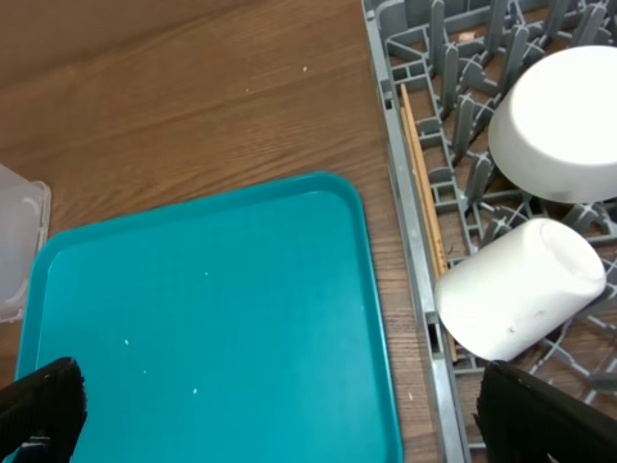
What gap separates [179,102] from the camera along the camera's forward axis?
53.7 centimetres

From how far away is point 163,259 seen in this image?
0.460 metres

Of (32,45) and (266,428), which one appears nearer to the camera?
(266,428)

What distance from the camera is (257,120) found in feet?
1.617

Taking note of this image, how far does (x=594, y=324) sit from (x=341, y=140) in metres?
0.277

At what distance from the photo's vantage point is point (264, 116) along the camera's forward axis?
19.34 inches

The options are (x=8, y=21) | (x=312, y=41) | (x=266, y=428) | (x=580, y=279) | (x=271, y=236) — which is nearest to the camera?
(x=580, y=279)

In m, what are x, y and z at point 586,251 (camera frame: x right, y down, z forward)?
(0.171, 0.012, 0.267)

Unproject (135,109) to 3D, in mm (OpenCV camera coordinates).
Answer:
(-238, -167, 556)

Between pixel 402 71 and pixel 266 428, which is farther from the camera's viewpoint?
pixel 402 71

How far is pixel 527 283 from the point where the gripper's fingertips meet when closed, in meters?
0.212

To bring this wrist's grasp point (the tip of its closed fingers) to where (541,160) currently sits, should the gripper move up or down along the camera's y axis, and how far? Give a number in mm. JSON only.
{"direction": "up", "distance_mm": 85}

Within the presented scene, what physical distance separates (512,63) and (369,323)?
25.4 centimetres

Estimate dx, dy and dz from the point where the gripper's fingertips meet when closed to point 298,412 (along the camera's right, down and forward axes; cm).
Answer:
(-0.2, 12.5, 27.4)

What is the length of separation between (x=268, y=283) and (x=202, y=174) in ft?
0.537

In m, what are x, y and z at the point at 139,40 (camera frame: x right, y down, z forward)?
(-0.252, -0.285, 0.601)

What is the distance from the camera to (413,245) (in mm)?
291

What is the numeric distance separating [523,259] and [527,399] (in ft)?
0.646

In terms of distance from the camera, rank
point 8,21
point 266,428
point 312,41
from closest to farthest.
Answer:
1. point 266,428
2. point 312,41
3. point 8,21

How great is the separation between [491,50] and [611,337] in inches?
10.95

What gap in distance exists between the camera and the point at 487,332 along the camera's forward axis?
27.7 cm

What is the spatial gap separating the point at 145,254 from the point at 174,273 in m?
0.048

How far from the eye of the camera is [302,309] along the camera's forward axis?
15.71 inches

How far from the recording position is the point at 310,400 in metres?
0.370

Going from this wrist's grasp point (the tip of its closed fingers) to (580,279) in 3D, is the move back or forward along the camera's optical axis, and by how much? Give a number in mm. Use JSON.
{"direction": "forward", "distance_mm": 154}

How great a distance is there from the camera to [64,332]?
462 millimetres
